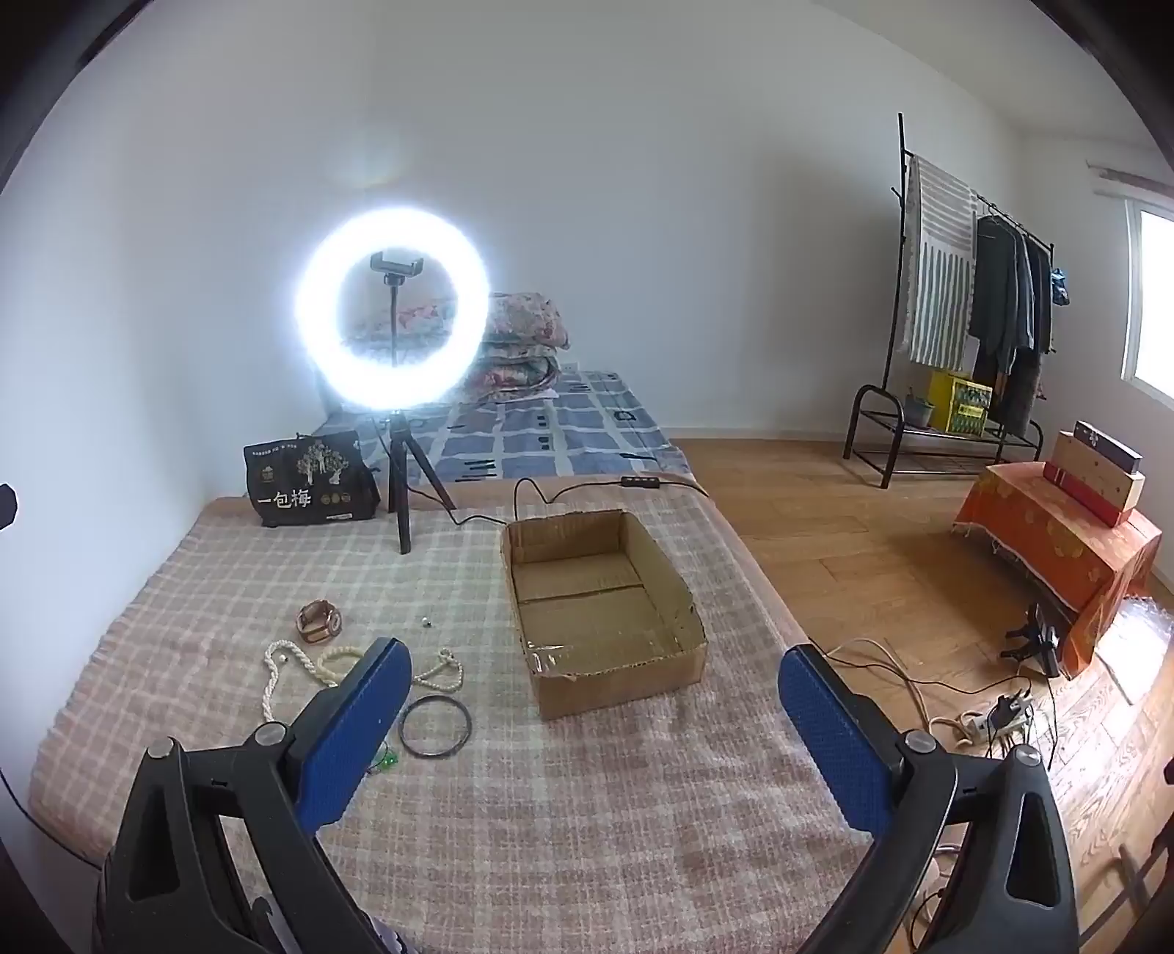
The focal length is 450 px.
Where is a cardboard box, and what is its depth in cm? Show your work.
Location: (609, 624)
Opposite edges: (517, 624), (686, 585)
Size in the image = sqrt((686 - 517)^2 + (624 - 585)^2) = 173 px
Real size ≈ 18.9 cm
Depth = focal length * real size / size in the image = 450 * 18.9 / 173 = 49.2 cm
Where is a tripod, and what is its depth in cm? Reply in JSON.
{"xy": [401, 442], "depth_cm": 61.2}
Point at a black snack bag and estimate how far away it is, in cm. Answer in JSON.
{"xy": [299, 481], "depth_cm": 63.6}
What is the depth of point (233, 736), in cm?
30.4
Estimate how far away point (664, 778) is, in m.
0.32
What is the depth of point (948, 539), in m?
1.26
